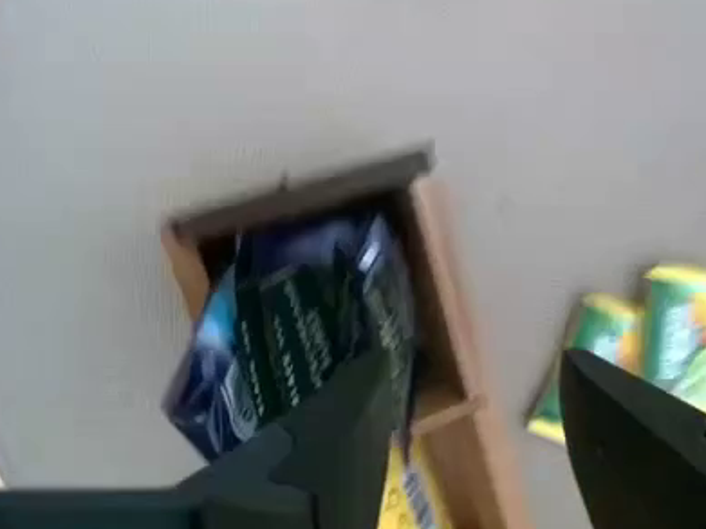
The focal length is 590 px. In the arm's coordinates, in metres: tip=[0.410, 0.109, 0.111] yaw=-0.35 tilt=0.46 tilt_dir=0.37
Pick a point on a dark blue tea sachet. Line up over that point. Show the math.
Dark blue tea sachet: pixel (297, 333)
Going straight down, the gripper lands at: (384, 332)
Offset right in the image ≈ -0.025 m
Offset up in the image ≈ 0.002 m
Image right, in the arm's axes = (cos(yaw), sin(yaw)) = (cos(-0.35), sin(-0.35)) = (0.939, -0.343)
Image up, in the arm's axes = (-sin(yaw), cos(yaw)) = (0.343, 0.939)
Move = offset right × image right + offset up × image up = -0.025 × (0.939, -0.343) + 0.002 × (0.343, 0.939) = (-0.023, 0.010) m
Goal = tip + move = (0.410, 0.109) + (-0.023, 0.010) = (0.387, 0.119) m
Distance to move = √((-0.023)² + 0.010²) = 0.025 m
Lined up before the move (within 0.02 m)? 0.025 ≥ 0.02, so no
